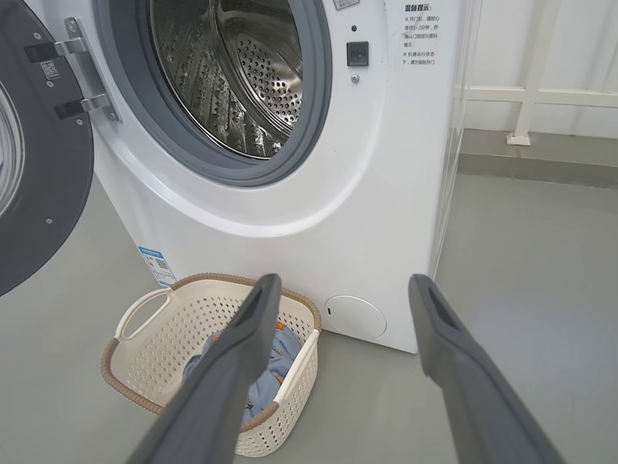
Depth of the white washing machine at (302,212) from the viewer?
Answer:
45.0 centimetres.
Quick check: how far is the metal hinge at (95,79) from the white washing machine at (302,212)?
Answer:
33.7 centimetres.
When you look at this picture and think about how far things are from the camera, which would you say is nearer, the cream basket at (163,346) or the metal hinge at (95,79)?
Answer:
The metal hinge.
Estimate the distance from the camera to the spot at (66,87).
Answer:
43.7 centimetres.
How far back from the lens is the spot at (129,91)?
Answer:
45.4 centimetres.
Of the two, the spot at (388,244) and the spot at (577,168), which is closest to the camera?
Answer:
The spot at (388,244).
